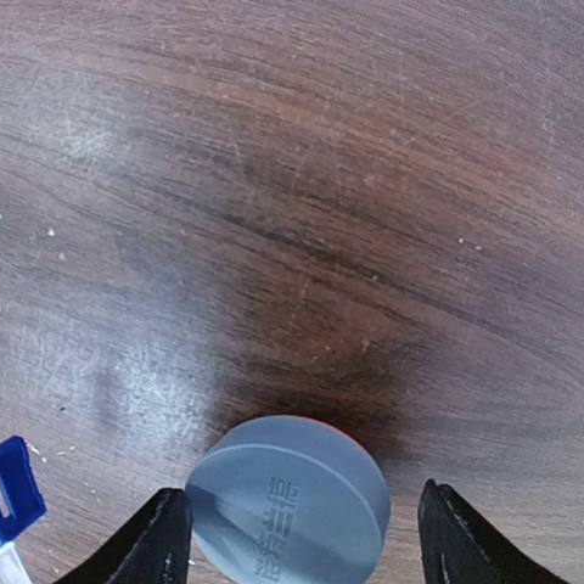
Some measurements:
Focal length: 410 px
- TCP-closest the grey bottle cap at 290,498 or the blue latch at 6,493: The grey bottle cap.
